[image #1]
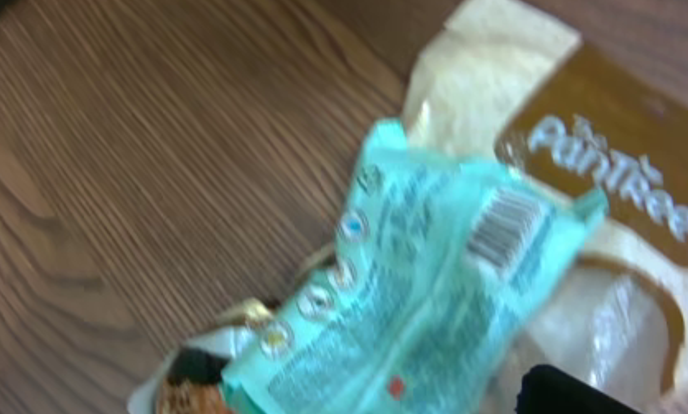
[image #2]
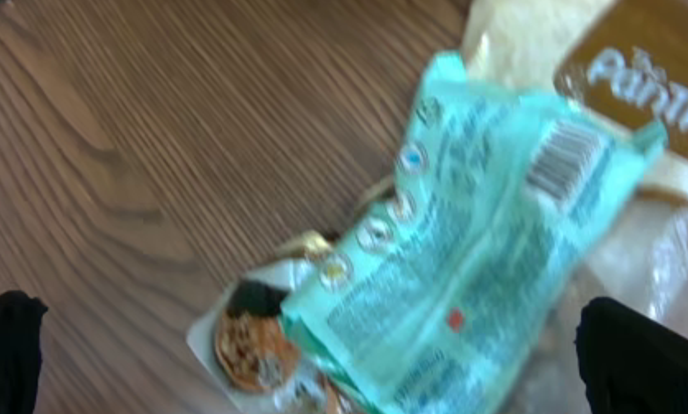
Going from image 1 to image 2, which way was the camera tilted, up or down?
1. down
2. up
1.
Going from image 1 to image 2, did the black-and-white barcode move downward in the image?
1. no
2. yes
1.
